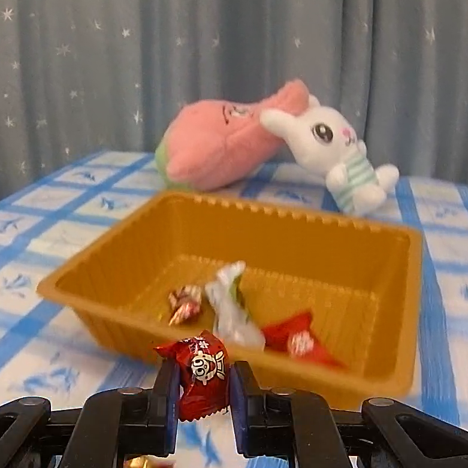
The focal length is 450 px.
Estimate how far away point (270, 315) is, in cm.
39.2
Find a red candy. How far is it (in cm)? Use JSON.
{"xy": [199, 356], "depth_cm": 14.0}
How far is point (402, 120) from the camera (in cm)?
71.1
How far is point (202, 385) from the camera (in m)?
0.134
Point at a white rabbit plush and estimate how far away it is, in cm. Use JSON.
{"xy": [319, 137], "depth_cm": 52.8}
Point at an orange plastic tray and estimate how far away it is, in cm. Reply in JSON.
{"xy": [349, 269], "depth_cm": 40.9}
